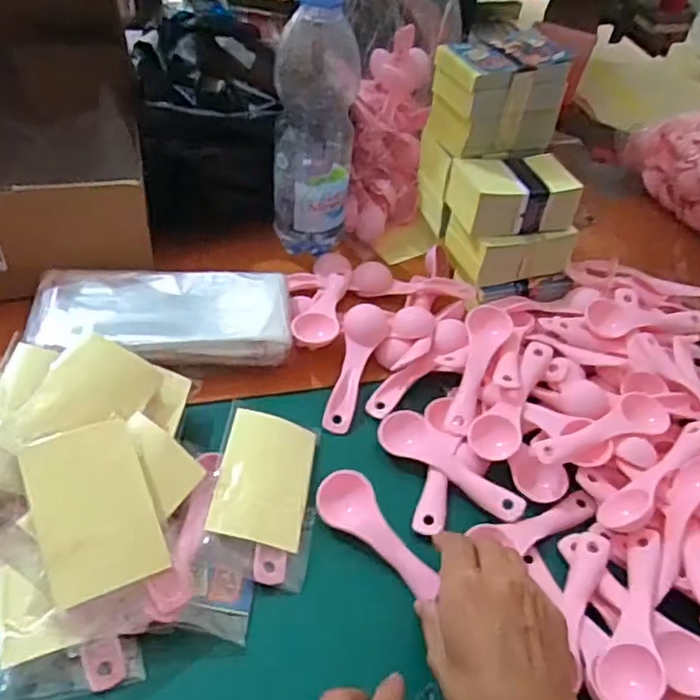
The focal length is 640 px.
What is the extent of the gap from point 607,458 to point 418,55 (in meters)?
0.411

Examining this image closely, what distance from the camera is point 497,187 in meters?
0.510

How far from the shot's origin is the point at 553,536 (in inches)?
17.21

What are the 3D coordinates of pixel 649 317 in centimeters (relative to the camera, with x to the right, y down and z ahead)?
(25.1, -2.7, 53.9)

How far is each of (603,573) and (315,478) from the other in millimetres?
195

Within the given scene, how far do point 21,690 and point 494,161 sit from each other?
0.501 meters

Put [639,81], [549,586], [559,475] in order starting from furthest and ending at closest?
[639,81] → [559,475] → [549,586]

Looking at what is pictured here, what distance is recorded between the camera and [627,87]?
44.30 inches

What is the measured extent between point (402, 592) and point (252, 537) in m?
0.099

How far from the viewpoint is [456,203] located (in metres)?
0.553

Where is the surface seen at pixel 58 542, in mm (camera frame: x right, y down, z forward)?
(-157, 104, 347)

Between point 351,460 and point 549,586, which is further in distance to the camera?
point 351,460

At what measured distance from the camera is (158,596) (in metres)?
0.354

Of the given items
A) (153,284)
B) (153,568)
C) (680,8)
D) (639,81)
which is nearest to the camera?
(153,568)

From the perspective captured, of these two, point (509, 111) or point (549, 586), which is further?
point (509, 111)

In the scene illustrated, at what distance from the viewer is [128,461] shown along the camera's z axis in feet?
1.216

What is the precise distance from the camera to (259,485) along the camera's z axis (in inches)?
16.62

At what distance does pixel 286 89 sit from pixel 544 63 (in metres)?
0.208

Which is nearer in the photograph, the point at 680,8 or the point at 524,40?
the point at 524,40

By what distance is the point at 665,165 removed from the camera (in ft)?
2.388

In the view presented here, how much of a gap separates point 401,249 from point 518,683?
16.42 inches

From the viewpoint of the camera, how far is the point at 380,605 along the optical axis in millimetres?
394

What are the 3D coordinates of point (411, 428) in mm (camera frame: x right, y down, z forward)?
(45, 57, 470)
